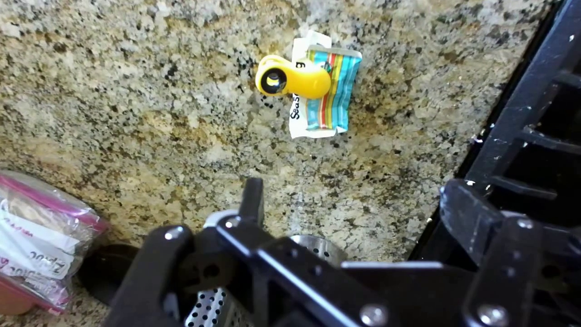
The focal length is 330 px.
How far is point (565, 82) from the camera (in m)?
0.294
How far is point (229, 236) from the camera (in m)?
0.108
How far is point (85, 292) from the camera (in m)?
0.599
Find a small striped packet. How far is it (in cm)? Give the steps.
Pixel: (327, 117)
Opposite edges: (325, 129), (335, 48)
Apparent size = √((335 - 325)² + (129 - 48)²) = 82 px
Real size ≈ 8.3 cm
Distance from the camera = focal length · real size / apparent size = 330 · 8.3 / 82 = 33.4 cm
